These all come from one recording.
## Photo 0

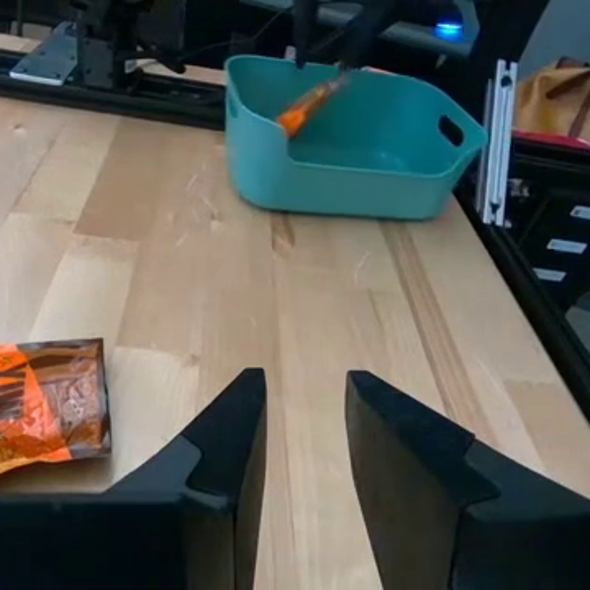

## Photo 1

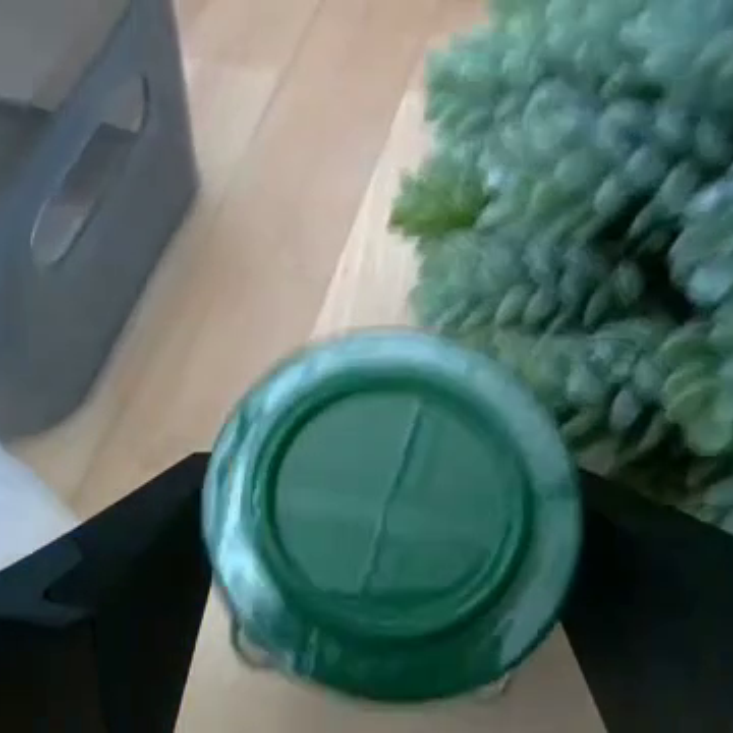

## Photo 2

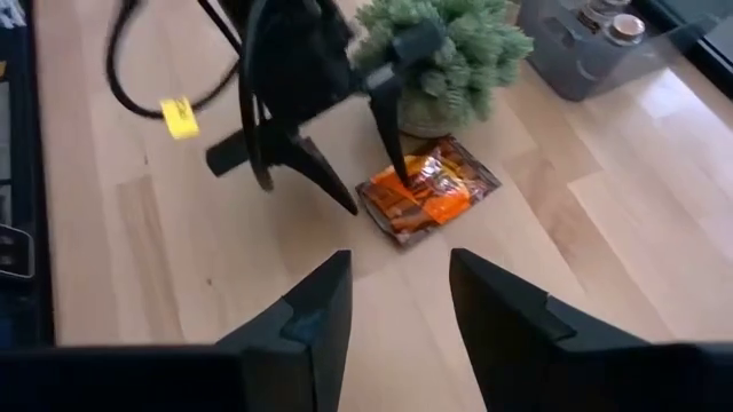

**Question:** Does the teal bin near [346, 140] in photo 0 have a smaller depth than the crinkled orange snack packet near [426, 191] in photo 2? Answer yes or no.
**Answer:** No.

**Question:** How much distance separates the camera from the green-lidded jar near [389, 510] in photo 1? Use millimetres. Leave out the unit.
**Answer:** 75

